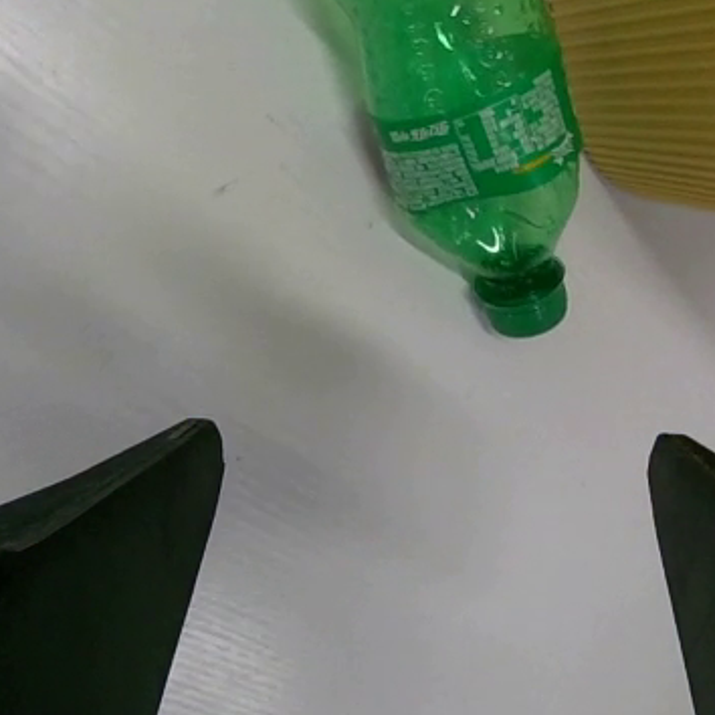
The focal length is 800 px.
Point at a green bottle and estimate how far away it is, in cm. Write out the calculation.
Location: (453, 77)
Opposite edges: (367, 110), (564, 74)
Size in the image = √((564 − 367)² + (110 − 74)²) = 200 px
Physical size ≈ 5.7 cm
Depth = focal length × physical size ÷ size in the image = 800 × 5.7 ÷ 200 = 22.8 cm
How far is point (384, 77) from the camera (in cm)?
21.8
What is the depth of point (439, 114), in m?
0.22
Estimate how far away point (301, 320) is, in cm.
26.0
